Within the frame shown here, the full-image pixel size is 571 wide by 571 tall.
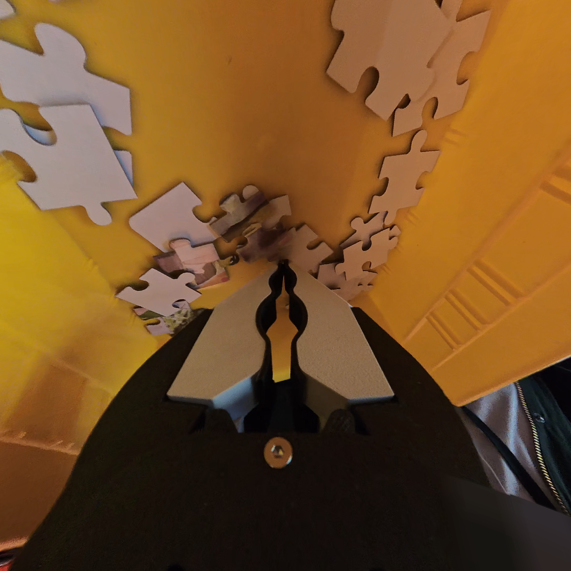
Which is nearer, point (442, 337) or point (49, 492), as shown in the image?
point (49, 492)

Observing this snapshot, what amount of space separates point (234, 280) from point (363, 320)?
0.092 meters

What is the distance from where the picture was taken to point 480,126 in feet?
0.347

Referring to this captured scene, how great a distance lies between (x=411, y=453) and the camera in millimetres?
53

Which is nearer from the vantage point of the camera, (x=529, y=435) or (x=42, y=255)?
(x=42, y=255)

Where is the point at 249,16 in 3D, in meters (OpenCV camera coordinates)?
(-0.011, -0.081, 0.072)

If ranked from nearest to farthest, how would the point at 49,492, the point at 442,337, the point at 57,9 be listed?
the point at 57,9 < the point at 49,492 < the point at 442,337

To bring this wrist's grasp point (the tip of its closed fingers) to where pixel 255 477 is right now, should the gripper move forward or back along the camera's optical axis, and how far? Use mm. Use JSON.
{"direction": "back", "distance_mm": 106}

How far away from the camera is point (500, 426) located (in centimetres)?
34.8

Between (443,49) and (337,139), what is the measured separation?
4.7 cm

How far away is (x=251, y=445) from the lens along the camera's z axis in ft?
0.168

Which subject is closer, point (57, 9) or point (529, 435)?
point (57, 9)

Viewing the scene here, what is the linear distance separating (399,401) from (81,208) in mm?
135

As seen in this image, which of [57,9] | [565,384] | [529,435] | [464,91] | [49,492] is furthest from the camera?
[565,384]

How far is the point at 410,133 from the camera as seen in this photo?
0.114 meters

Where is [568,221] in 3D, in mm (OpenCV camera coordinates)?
(105, -24, 89)

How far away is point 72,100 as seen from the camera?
0.244ft

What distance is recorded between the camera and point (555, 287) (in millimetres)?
97

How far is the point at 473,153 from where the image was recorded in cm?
11.2

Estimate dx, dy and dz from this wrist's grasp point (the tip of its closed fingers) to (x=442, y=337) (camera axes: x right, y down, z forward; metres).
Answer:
(0.102, 0.048, 0.002)

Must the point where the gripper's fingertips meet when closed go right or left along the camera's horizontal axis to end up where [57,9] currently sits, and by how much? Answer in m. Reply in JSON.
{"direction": "left", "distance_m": 0.059}

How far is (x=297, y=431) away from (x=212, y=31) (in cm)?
33.7

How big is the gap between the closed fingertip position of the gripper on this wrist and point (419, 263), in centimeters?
8.8

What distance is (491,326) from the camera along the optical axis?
0.125 metres

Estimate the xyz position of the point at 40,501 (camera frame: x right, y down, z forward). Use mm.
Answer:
(-82, 72, 80)

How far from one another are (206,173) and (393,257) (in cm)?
14.0
